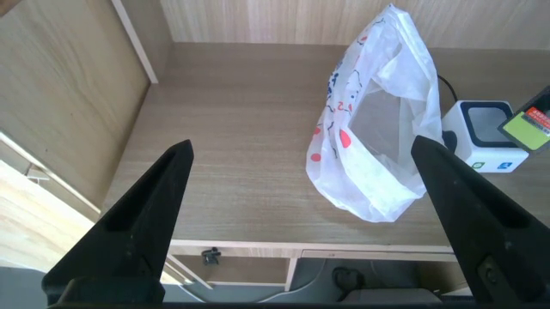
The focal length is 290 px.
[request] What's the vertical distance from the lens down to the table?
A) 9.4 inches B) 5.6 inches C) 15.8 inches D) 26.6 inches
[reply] C) 15.8 inches
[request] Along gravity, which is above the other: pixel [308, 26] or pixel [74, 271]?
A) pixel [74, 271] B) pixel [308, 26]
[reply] A) pixel [74, 271]
